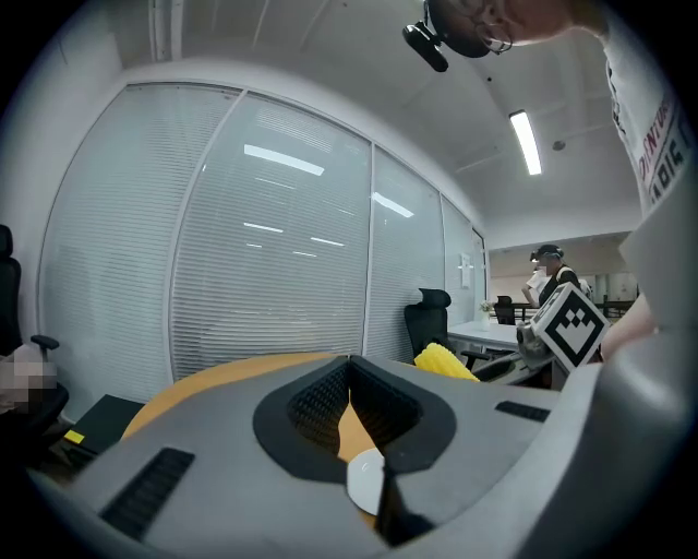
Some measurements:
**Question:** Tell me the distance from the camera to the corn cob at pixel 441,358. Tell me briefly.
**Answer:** Looks like 17.6 centimetres.

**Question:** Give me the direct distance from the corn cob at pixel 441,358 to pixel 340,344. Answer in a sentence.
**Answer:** I'd say 84.0 centimetres.

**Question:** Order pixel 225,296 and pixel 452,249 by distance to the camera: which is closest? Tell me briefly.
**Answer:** Looks like pixel 225,296.

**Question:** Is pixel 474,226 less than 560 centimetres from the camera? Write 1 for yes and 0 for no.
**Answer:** 1

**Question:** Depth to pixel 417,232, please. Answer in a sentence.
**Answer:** Pixel 417,232 sits about 138.1 centimetres away.

